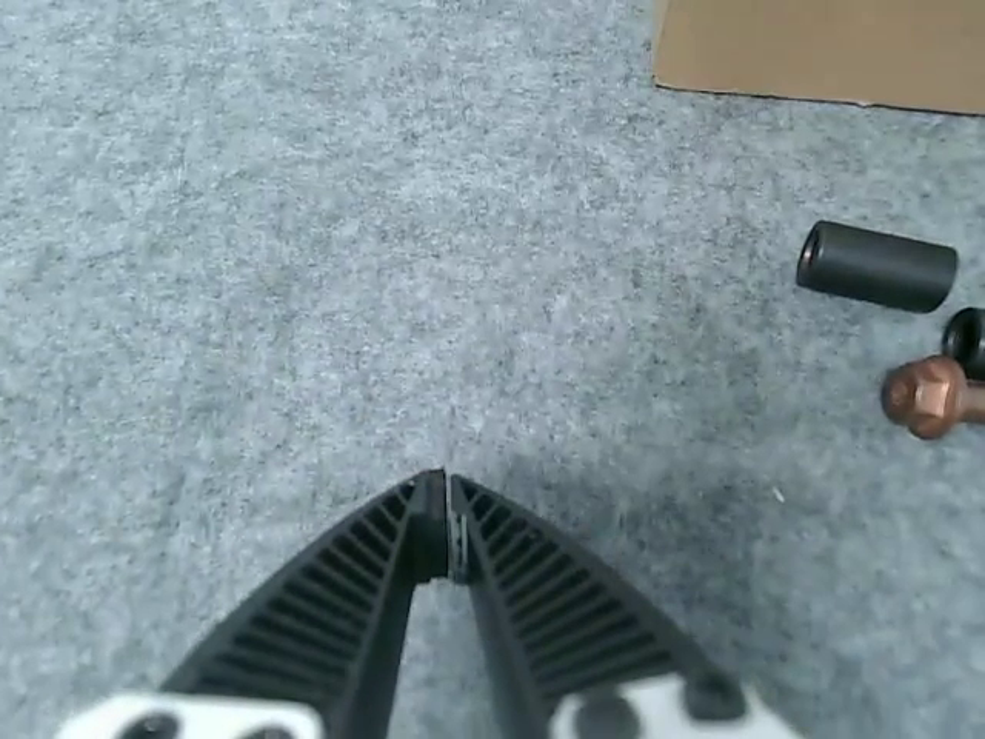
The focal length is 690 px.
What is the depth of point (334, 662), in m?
0.08
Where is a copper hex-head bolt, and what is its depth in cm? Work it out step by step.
Location: (928, 396)
Edge pixels: (923, 360), (945, 434)
Apparent size = sqrt((945 - 923)^2 + (434 - 360)^2) = 77 px
Physical size: about 1.8 cm
Depth = focal length * physical size / apparent size = 690 * 1.8 / 77 = 16.1 cm
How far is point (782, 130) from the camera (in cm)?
22.1
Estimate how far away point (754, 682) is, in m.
0.15
